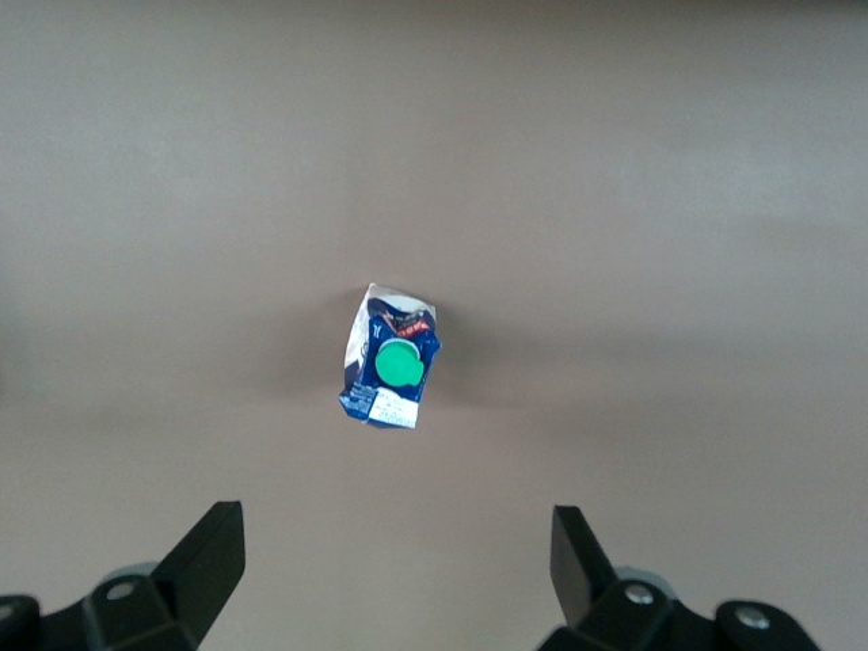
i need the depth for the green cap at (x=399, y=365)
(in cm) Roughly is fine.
approx. 38 centimetres
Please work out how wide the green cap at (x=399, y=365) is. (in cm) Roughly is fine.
approx. 3 centimetres
